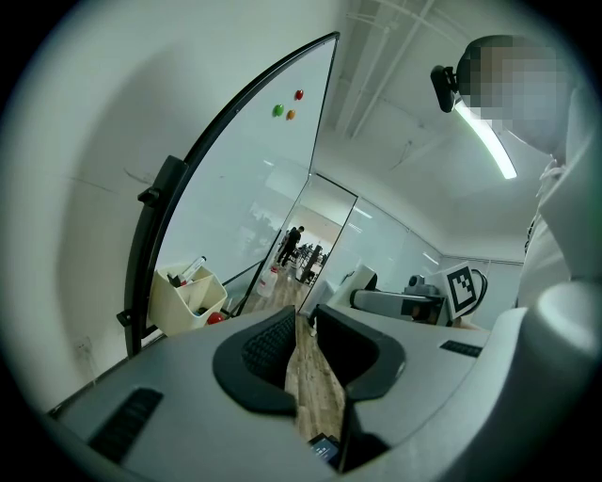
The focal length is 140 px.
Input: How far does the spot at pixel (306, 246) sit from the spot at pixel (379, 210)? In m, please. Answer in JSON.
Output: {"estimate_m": 2.2}
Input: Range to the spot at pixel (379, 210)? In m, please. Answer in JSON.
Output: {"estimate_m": 2.4}
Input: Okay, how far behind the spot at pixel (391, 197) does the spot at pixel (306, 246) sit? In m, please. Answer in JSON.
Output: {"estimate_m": 1.7}
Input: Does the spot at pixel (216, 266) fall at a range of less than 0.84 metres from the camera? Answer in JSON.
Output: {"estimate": true}
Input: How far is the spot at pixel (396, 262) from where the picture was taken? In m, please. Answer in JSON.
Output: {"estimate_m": 2.4}
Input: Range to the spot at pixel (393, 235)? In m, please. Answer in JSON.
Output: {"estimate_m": 2.4}
